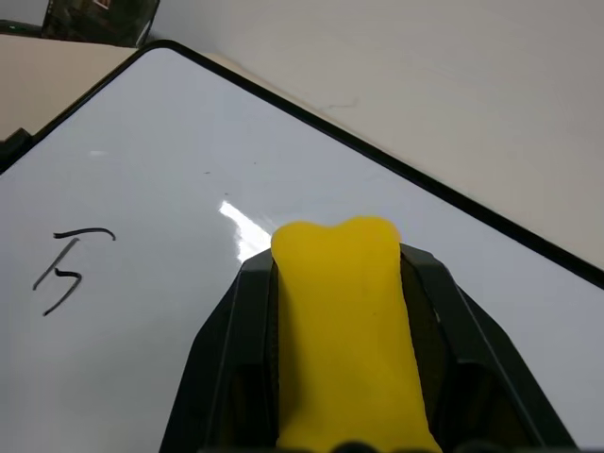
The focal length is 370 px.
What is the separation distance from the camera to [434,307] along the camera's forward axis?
0.232 feet

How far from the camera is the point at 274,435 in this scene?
0.226ft

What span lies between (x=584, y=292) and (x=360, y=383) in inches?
2.55

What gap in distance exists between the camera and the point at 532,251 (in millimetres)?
102

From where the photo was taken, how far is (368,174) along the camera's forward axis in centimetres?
11.6

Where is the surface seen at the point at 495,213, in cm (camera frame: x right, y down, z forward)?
(6.1, -0.4, 11.4)

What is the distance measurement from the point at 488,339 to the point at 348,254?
1.49 inches

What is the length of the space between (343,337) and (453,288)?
0.03 m

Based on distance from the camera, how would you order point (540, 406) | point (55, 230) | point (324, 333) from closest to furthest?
point (540, 406), point (324, 333), point (55, 230)

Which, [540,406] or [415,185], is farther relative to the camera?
[415,185]

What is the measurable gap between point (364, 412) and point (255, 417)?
2.5cm

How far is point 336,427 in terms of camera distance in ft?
0.25

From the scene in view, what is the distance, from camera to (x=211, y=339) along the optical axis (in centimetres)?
6.7

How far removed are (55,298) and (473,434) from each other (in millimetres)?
115

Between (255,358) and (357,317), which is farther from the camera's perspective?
(357,317)

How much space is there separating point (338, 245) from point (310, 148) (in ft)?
0.14

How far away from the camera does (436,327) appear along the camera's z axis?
6.8 centimetres

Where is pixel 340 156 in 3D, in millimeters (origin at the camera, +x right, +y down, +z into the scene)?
(14, -23, 120)

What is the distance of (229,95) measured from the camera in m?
0.13

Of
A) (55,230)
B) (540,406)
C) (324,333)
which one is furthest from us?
(55,230)

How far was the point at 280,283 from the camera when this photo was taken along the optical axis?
0.09 m

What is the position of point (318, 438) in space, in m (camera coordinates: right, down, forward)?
(0.004, 0.044, 0.076)

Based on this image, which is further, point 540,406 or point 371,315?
point 371,315
